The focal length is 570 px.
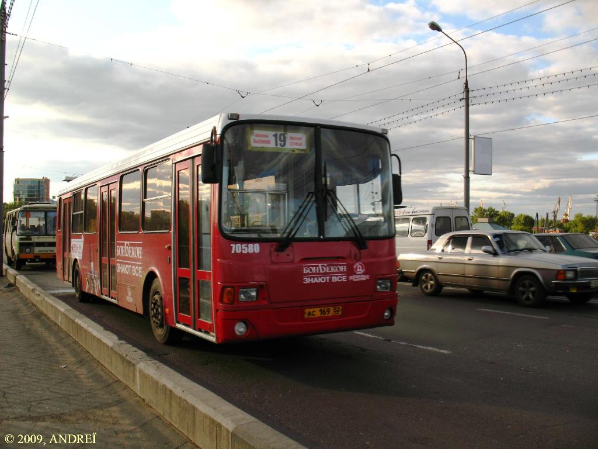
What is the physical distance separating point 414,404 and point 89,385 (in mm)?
3555

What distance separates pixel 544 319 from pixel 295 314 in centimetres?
601

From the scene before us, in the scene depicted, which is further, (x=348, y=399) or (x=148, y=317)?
(x=148, y=317)

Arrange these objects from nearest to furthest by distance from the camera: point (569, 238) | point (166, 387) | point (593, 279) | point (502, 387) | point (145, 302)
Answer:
point (166, 387) < point (502, 387) < point (145, 302) < point (593, 279) < point (569, 238)

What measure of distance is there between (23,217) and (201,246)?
21.7m

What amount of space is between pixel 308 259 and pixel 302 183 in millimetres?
859

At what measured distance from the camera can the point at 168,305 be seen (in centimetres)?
752

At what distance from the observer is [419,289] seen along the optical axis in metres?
16.0

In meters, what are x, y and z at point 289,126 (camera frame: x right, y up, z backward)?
(-0.11, 1.12, -6.50)

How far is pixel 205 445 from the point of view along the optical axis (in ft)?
13.8

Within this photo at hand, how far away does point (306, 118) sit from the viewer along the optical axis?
6.68 metres

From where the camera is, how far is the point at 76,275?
13.3m

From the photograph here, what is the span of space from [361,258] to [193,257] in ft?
6.52

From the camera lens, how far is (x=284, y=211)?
628 centimetres

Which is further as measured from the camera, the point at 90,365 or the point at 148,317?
the point at 148,317

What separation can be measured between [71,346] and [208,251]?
353 cm

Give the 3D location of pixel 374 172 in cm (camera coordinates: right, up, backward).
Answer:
(93, 65, -708)

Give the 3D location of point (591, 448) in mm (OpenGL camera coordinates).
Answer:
(2160, -1647, -4199)

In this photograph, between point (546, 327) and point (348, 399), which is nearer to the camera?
point (348, 399)

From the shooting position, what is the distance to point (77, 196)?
12906mm

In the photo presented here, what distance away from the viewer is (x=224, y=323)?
19.4 ft

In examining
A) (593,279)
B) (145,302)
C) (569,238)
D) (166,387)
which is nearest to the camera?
(166,387)

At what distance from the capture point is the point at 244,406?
210 inches
